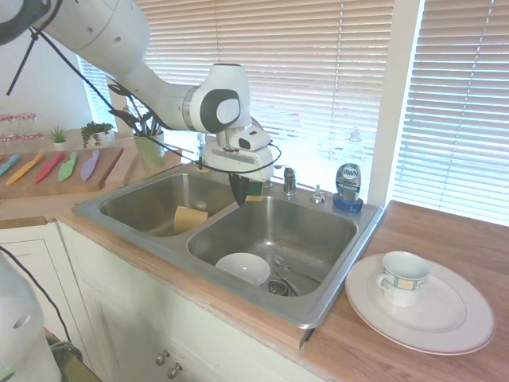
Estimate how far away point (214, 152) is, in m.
0.80
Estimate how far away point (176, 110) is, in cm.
62.8
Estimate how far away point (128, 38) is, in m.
0.42
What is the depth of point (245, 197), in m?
0.82
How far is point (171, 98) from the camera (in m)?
0.64
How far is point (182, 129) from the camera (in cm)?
65.9
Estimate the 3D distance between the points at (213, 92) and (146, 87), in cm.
12.9
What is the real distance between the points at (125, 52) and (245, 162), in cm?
36.3
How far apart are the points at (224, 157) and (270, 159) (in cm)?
12.5
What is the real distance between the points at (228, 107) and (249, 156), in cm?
13.0
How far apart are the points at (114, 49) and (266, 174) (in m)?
0.39
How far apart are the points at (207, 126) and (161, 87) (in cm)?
13.4
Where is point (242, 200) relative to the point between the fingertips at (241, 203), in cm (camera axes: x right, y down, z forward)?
0.3, -0.9, -2.0
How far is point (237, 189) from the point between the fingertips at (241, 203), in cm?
4.7
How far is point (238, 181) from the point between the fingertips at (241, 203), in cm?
7.4
